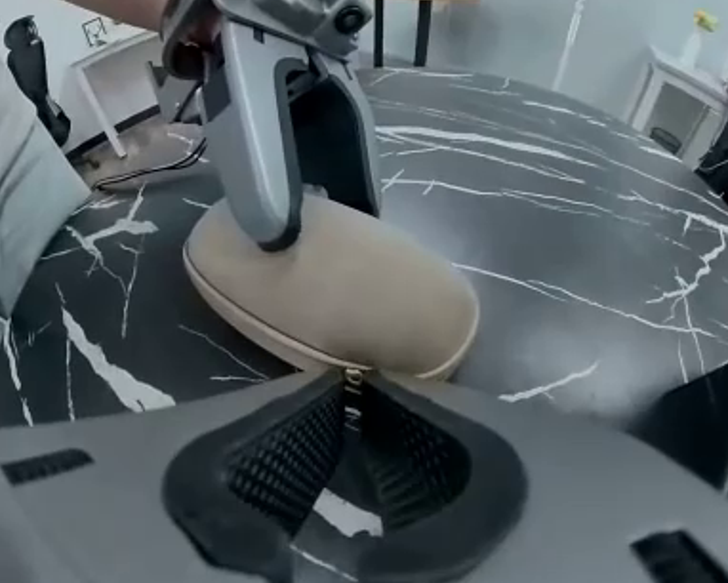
Depth check: is the case at (x=321, y=290) in front of the point at (x=601, y=334) from the camera's point of view? yes
Which one is more distant from the lens: the point at (x=317, y=275) or the point at (x=546, y=383)? point at (x=546, y=383)
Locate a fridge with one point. no fridge visible
